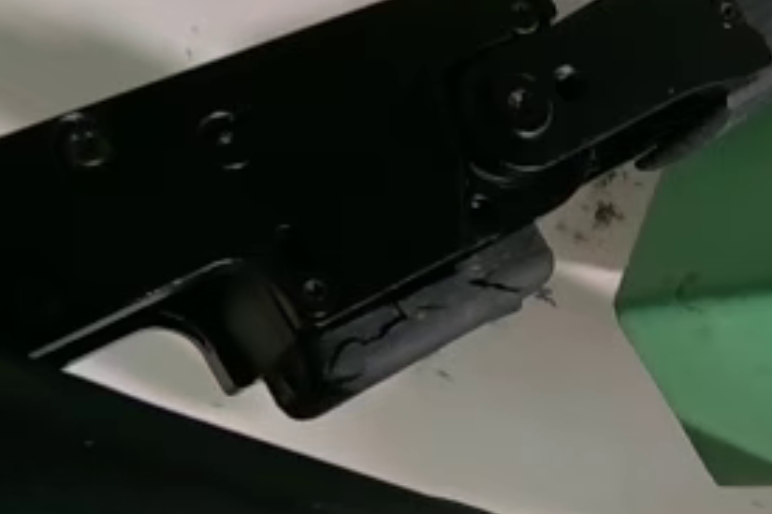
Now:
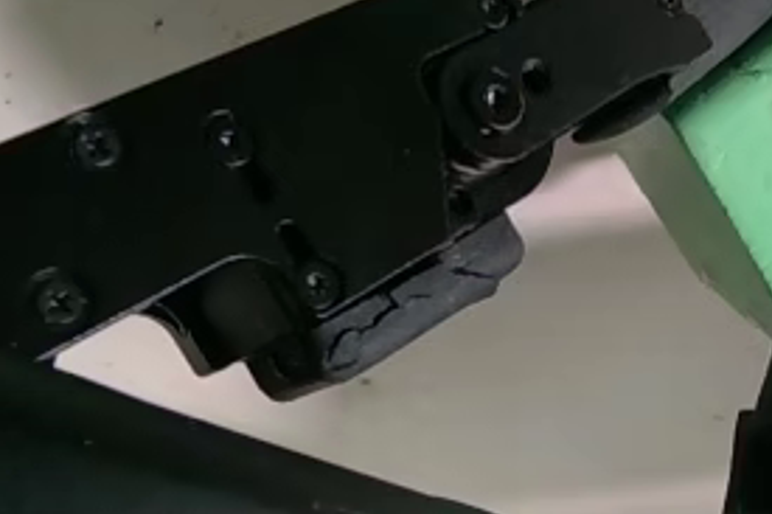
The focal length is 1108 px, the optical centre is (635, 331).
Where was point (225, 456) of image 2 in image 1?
on the gripper
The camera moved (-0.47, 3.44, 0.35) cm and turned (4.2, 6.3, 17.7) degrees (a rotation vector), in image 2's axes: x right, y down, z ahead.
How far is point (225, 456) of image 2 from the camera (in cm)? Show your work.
In image 1: it moves with the camera, so can't triangulate
Depth ≈ 6.3 cm
